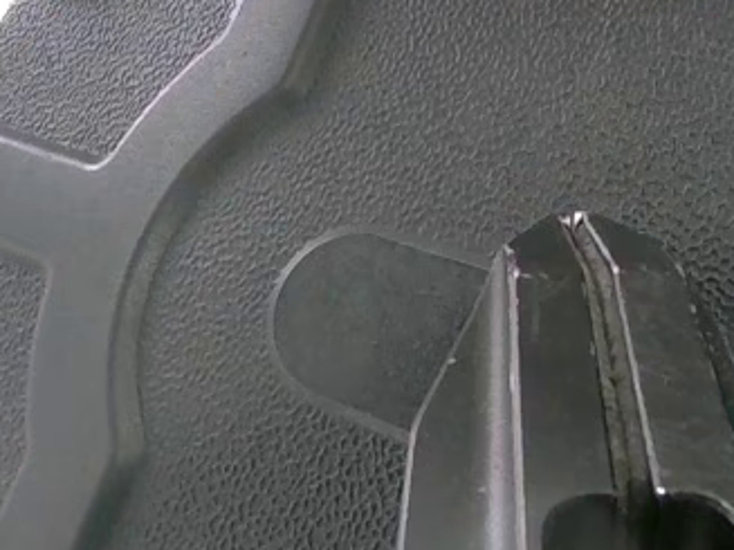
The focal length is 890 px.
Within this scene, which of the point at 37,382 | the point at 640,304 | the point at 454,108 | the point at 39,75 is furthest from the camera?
the point at 39,75

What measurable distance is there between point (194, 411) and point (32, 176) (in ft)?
0.192

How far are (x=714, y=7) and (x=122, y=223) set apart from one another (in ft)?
0.303

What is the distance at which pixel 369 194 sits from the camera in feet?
0.406

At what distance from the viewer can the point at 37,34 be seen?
17.4cm

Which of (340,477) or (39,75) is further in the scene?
(39,75)

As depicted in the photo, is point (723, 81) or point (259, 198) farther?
point (259, 198)

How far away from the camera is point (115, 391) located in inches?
5.18

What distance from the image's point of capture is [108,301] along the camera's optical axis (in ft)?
0.452

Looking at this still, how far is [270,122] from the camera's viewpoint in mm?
137

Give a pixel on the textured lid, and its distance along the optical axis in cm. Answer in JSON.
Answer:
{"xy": [191, 131], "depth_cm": 14.2}

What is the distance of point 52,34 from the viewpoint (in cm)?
17.2

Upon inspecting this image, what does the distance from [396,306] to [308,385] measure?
0.014 metres

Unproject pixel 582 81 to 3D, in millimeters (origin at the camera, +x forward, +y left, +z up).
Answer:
(110, -27, 25)

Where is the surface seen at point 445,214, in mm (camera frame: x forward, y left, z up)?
(113, -10, 8)

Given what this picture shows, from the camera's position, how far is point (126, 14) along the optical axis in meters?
0.164

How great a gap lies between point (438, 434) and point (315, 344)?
1.99 inches

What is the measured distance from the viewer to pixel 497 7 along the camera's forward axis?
0.398ft
